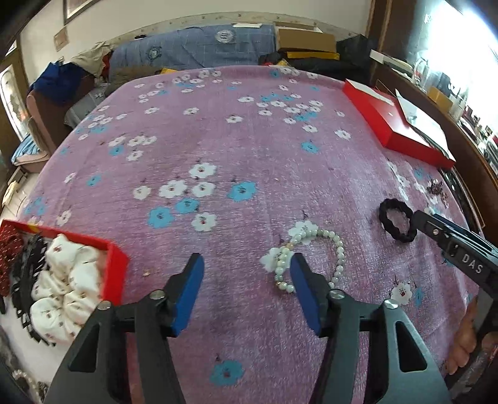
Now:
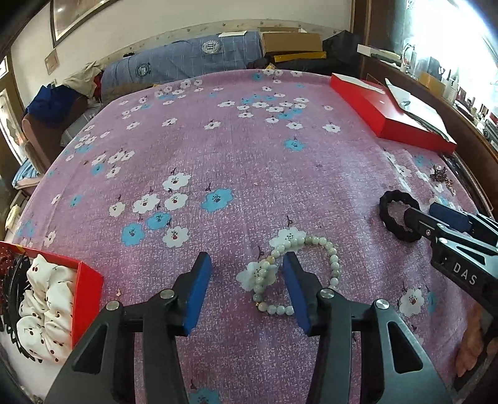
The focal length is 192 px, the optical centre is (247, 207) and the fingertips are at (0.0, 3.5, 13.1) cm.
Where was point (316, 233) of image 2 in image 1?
[326, 228]
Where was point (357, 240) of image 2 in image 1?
[359, 237]
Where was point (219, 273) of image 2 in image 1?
[245, 256]
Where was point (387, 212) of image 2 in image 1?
[386, 216]
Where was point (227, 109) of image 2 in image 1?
[248, 105]
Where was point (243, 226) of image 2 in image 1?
[266, 216]
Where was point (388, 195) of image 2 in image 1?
[387, 202]
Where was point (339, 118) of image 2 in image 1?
[349, 125]
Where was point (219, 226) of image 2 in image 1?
[245, 214]
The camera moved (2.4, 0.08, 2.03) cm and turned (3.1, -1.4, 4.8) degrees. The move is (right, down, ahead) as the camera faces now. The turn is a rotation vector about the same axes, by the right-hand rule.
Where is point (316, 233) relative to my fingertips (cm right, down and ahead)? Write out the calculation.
Match in image 1: (326, 228)
Lens distortion: too large to triangulate
Depth by eye: about 13.6 cm
Right of the camera: about 5.1 cm
Down from the camera: about 2.0 cm
Offset = (right, down, depth) - fingertips = (5.1, 2.0, 13.6) - (0.0, 3.5, 13.1) = (5.1, -1.5, 0.5) cm
Is that point where the fingertips would close? no
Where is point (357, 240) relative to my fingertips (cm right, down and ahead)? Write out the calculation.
Match in image 1: (359, 237)
Lens distortion: too large to triangulate
Depth by eye: about 13.0 cm
Right of the camera: about 8.6 cm
Down from the camera: about 2.6 cm
Offset = (right, down, depth) - fingertips = (8.6, 2.6, 13.0) - (0.0, 3.5, 13.1) = (8.6, -0.9, -0.1) cm
Is that point where the fingertips would close? no
